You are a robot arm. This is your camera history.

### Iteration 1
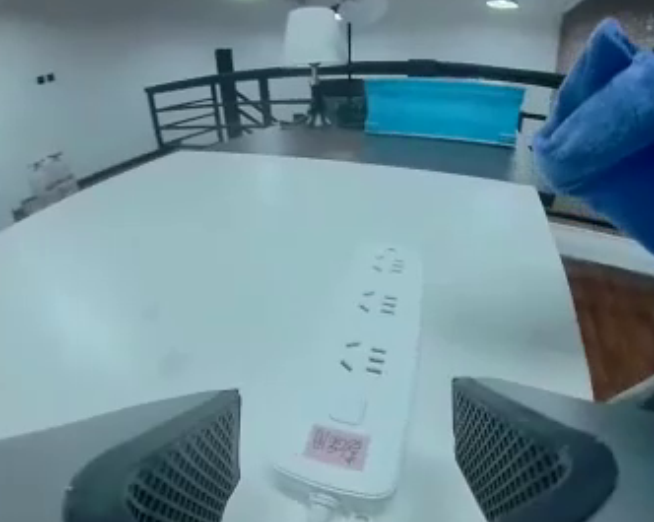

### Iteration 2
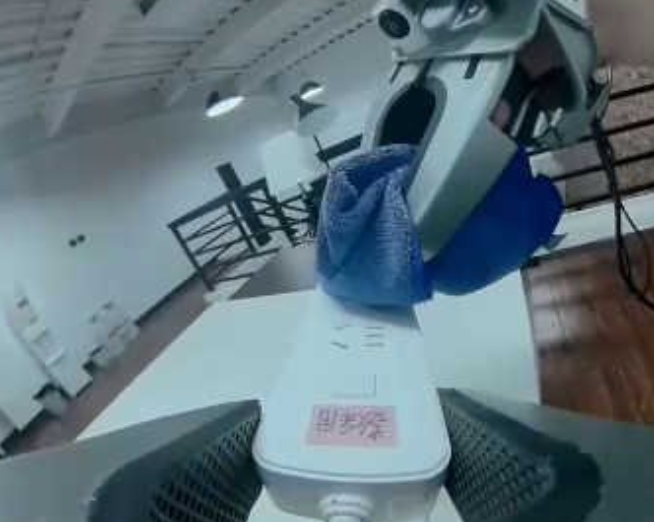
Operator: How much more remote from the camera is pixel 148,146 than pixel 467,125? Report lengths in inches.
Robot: About 145.8 inches.
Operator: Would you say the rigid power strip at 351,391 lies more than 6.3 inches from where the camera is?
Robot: Nope.
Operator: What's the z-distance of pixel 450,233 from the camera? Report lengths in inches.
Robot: About 5.3 inches.
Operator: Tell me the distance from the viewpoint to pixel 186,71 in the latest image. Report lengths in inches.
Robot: About 140.8 inches.
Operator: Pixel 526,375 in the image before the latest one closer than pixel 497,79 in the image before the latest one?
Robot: Yep.
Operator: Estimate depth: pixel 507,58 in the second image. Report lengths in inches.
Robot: About 3.6 inches.
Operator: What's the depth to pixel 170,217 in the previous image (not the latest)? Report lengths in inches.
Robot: About 14.8 inches.
